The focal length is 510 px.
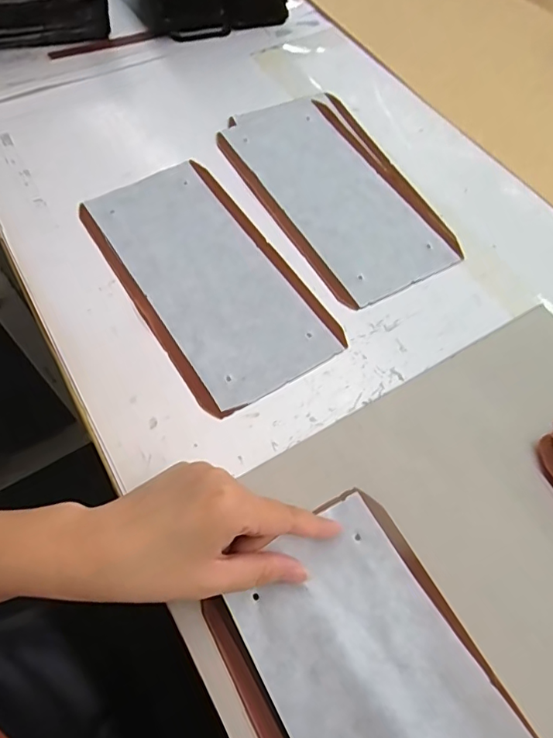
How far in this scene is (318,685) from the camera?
279 mm

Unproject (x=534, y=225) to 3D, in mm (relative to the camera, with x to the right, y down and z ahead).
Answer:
(234, -130, 462)

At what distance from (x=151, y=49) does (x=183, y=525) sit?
0.567m

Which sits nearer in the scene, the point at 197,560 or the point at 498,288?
the point at 197,560

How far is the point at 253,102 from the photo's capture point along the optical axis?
1.789 feet

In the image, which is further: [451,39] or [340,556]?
[451,39]

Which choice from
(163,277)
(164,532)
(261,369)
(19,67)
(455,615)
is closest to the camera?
(164,532)

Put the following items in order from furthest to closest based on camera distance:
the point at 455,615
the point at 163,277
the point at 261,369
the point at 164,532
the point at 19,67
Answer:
1. the point at 19,67
2. the point at 163,277
3. the point at 261,369
4. the point at 455,615
5. the point at 164,532

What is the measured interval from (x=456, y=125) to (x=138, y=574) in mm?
533

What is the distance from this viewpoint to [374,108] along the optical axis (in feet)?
1.842

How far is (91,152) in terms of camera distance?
50.1 centimetres

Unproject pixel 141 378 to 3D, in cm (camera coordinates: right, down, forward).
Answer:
(-10.1, 0.7, 38.2)

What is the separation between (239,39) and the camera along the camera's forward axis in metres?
0.614

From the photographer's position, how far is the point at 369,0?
64.5 centimetres

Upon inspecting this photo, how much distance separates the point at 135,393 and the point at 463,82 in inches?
19.94

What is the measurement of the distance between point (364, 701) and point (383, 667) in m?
0.021

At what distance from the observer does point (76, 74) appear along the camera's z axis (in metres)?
0.567

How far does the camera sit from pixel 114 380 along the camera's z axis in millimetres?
381

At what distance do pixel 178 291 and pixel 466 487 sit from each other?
0.879 ft

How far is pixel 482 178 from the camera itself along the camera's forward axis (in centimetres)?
49.1

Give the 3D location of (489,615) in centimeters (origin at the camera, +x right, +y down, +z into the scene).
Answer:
(13.1, 15.2, 31.4)

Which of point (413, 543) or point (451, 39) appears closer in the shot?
point (413, 543)

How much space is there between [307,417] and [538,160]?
374mm
